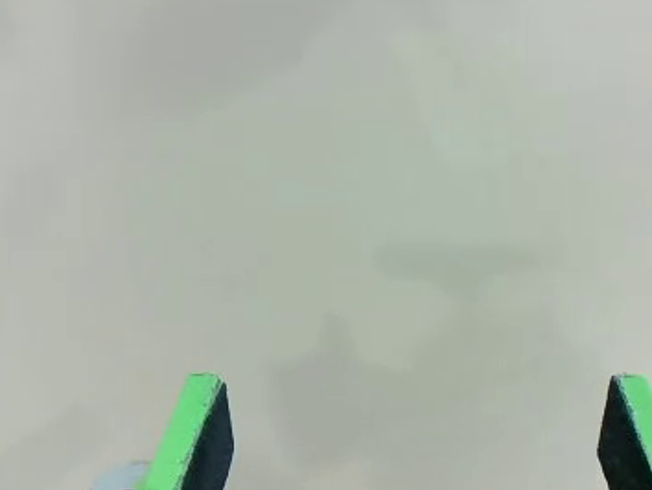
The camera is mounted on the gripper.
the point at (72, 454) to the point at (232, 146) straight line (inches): 6
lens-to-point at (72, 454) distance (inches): 11
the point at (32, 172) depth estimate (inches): 11
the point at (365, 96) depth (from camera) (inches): 12
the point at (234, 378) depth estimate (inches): 12
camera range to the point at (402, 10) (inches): 12
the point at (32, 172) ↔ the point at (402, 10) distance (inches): 7
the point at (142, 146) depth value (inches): 11
